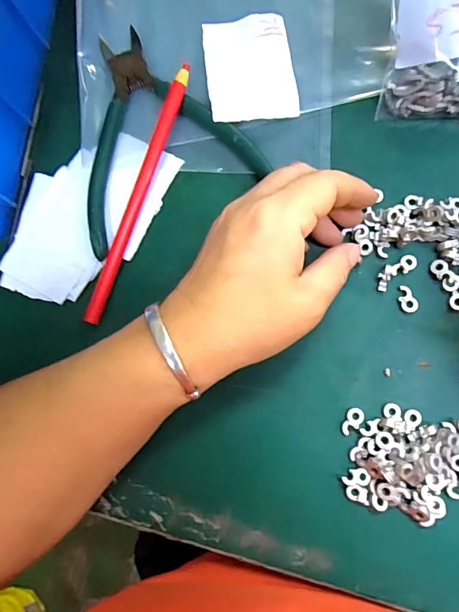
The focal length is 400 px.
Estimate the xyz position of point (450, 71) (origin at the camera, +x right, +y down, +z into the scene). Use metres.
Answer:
(0.124, -0.132, 0.226)

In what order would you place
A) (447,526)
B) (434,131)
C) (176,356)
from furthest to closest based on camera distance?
(434,131) > (447,526) > (176,356)

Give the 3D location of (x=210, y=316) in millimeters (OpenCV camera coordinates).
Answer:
(-8, 5, 177)

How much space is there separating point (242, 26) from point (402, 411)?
0.833 ft

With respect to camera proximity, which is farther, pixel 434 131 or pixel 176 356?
pixel 434 131

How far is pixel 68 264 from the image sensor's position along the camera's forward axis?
0.817 ft

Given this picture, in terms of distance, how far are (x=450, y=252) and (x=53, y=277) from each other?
0.235m

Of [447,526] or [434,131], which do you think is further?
[434,131]

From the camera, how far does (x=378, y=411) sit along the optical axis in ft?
0.731

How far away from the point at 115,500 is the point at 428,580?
173 millimetres

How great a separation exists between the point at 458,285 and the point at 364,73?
0.143m

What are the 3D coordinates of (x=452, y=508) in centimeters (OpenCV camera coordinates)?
(11.8, 10.7, 21.3)

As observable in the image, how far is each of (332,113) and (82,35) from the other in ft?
0.560

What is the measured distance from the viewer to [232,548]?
0.224 meters

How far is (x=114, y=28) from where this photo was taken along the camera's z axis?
0.874 feet

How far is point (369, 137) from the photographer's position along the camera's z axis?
9.70 inches

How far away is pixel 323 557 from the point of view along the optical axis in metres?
0.217

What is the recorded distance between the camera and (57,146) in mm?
263

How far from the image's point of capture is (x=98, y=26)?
10.39 inches

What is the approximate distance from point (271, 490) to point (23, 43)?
30.7 cm

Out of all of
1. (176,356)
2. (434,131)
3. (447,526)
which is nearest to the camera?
(176,356)

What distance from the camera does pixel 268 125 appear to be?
0.817 ft
